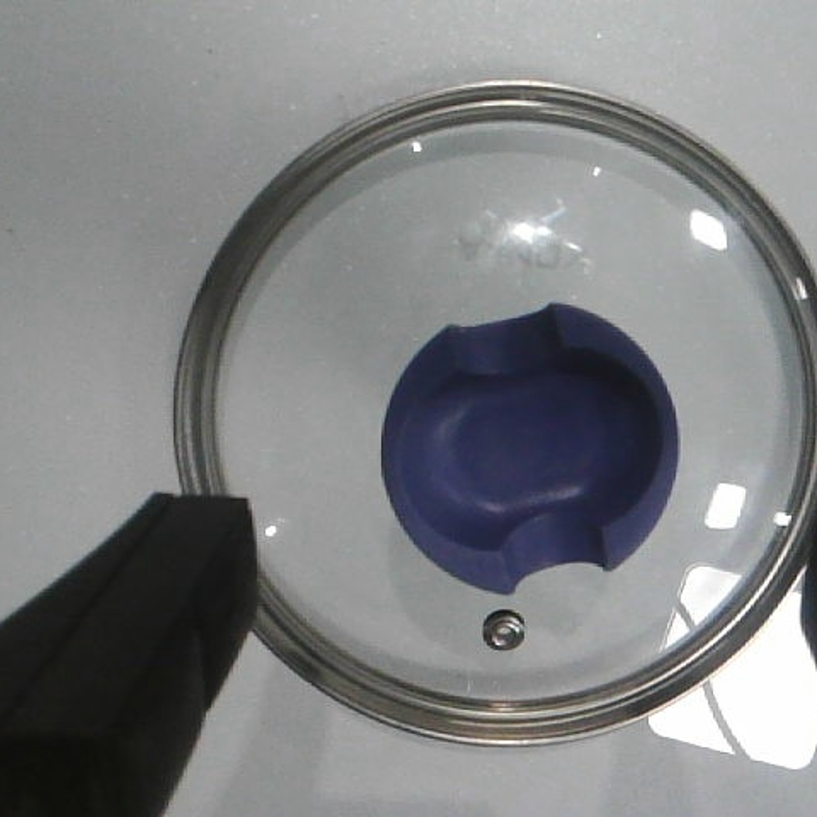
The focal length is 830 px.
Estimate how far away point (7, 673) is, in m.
0.073
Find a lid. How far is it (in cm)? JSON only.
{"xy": [508, 370], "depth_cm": 17.6}
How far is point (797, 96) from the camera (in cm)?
22.8
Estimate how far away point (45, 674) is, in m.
0.073
